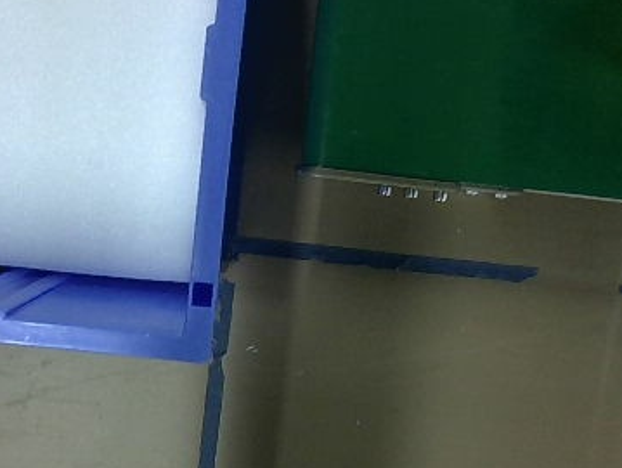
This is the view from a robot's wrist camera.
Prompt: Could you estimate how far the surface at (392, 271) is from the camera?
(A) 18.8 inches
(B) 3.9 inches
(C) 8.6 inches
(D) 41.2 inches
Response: (A) 18.8 inches

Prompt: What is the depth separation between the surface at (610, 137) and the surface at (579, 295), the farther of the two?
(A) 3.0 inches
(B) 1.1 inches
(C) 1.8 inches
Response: (A) 3.0 inches

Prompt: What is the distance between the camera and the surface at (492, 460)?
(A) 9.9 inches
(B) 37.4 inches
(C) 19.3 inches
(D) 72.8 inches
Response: (C) 19.3 inches

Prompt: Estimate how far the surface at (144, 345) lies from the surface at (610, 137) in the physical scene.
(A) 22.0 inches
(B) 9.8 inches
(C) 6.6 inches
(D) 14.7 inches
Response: (B) 9.8 inches

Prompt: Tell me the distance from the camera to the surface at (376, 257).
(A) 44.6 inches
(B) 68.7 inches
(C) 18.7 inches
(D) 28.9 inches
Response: (C) 18.7 inches

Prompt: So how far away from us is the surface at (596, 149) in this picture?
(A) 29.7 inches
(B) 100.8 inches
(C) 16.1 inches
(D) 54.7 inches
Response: (C) 16.1 inches

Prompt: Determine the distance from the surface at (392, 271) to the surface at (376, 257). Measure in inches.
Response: 0.5 inches.

